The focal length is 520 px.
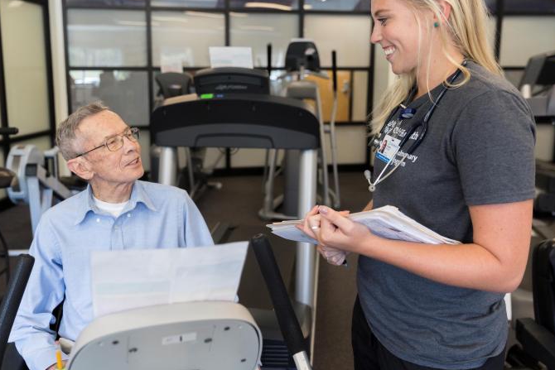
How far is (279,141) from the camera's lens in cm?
226

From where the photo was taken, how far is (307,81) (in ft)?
16.8

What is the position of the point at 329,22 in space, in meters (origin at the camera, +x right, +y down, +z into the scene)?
(0.70, -2.21, 6.99)

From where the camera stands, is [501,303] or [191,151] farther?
[191,151]

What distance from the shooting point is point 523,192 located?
2.92 feet

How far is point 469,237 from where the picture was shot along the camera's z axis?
1.03m

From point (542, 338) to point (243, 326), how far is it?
1166 mm

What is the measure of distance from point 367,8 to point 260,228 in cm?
445

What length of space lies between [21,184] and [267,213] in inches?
99.3

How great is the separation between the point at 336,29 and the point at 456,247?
256 inches

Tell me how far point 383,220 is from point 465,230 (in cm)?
21

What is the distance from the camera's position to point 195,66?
22.3ft

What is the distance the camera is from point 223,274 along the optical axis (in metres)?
0.90

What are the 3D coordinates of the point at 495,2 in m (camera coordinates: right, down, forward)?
(2.90, -2.43, 6.95)

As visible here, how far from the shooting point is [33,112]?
5834mm

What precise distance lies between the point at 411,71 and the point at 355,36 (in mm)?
6175

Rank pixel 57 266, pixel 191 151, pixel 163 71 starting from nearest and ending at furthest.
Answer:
1. pixel 57 266
2. pixel 163 71
3. pixel 191 151

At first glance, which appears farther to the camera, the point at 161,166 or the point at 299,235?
the point at 161,166

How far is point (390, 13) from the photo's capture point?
3.41ft

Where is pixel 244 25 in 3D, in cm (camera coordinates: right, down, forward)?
(-43, -212, 678)

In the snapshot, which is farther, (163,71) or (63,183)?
(163,71)

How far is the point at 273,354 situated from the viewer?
7.14 feet

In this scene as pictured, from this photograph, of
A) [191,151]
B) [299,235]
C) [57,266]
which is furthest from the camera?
[191,151]
